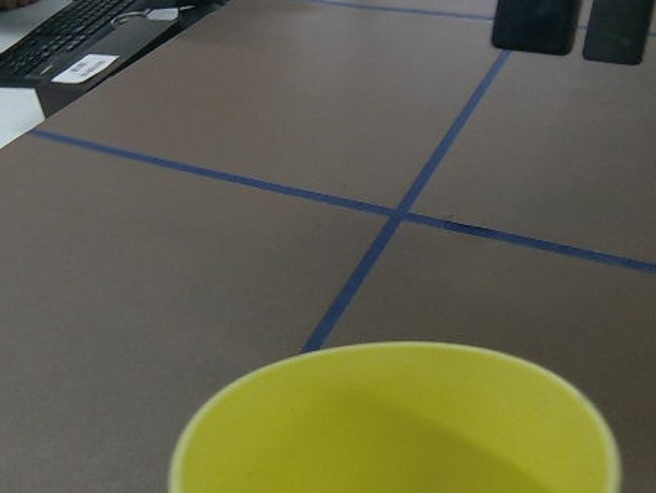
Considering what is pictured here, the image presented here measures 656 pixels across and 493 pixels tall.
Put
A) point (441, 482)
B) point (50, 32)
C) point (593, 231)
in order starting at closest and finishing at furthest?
1. point (441, 482)
2. point (593, 231)
3. point (50, 32)

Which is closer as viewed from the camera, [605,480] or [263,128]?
[605,480]

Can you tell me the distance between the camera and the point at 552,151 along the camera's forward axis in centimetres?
57.9

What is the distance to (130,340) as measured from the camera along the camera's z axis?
45.4 centimetres

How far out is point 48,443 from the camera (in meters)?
0.396

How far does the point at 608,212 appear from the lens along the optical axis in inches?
19.91

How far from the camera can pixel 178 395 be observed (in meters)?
0.413

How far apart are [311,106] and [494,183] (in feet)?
0.735

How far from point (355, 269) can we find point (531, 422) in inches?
13.43

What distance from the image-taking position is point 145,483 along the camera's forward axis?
1.211ft

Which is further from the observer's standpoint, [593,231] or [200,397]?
[593,231]

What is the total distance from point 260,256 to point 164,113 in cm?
27.4

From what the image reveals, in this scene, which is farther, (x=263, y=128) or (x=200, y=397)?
(x=263, y=128)

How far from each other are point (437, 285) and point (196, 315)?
0.166 meters

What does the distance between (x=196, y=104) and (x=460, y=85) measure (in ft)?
0.910

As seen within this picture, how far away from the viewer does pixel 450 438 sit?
0.509ft

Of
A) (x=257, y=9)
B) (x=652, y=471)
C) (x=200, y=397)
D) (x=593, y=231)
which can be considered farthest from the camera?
(x=257, y=9)

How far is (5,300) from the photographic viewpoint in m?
0.498

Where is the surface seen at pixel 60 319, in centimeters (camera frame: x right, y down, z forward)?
(-18.5, 5.0, 47.7)

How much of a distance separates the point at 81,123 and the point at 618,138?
0.526m

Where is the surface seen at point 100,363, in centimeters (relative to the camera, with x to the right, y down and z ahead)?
(-14.5, 7.4, 44.0)

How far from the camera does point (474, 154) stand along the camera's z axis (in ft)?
1.927

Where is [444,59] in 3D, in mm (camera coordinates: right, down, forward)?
(130, -208, 744)
